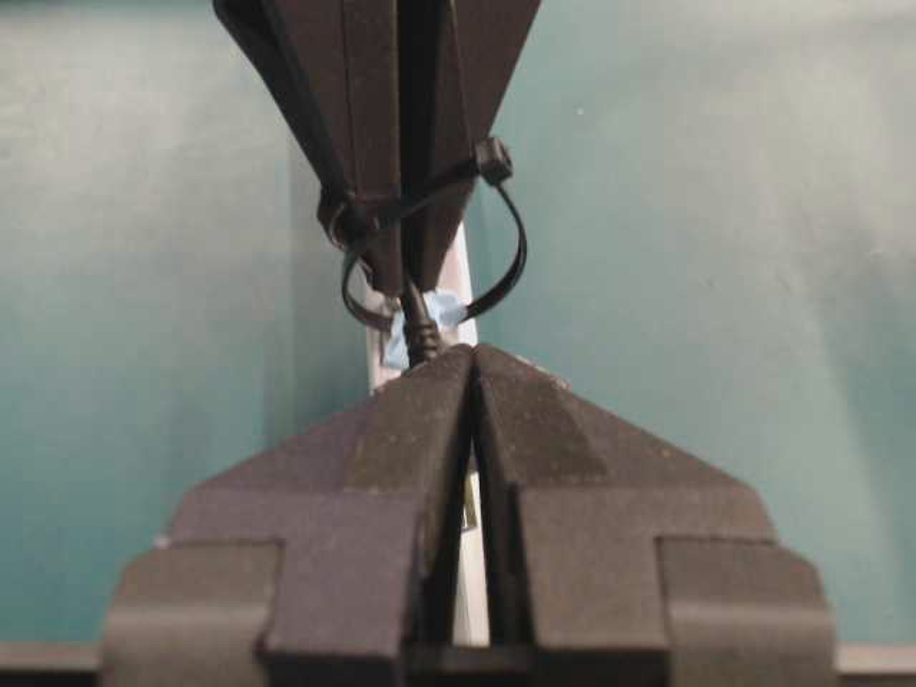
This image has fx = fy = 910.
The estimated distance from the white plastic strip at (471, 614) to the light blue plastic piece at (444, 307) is 8 centimeters.
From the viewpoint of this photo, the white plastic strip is 21 centimeters away.
